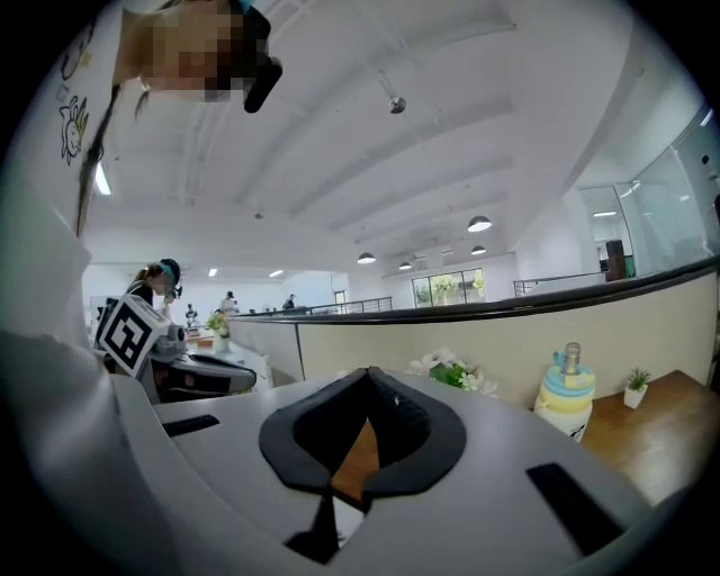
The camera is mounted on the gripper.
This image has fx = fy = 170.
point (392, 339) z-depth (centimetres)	51
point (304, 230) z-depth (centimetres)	468
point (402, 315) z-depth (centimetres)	53
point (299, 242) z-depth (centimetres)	470
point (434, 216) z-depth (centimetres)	450
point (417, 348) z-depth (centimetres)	46
